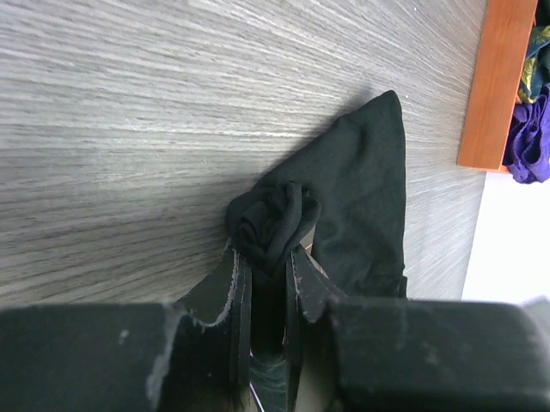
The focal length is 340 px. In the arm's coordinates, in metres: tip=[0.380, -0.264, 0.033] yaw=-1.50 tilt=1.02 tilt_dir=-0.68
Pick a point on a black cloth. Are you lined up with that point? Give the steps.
Black cloth: pixel (350, 171)
Going straight down, the gripper lands at: (240, 241)
Gap right in the picture: about 0.080 m
Gap up in the picture: about 0.028 m
Picture right, in the arm's axes = (cos(yaw), sin(yaw)) = (cos(-1.50), sin(-1.50)) = (0.071, -0.997)
Picture up, in the arm's axes = (-sin(yaw), cos(yaw)) = (0.997, 0.071)
Move = gap right * picture right + gap up * picture up = 0.080 * (0.071, -0.997) + 0.028 * (0.997, 0.071) = (0.034, -0.078) m
Goal = tip + move = (0.380, -0.264) + (0.034, -0.078) = (0.414, -0.342) m
Length of the move = sqrt(0.034^2 + (-0.078)^2) = 0.085 m
Lined up (within 0.02 m)? 0.085 >= 0.02, so no
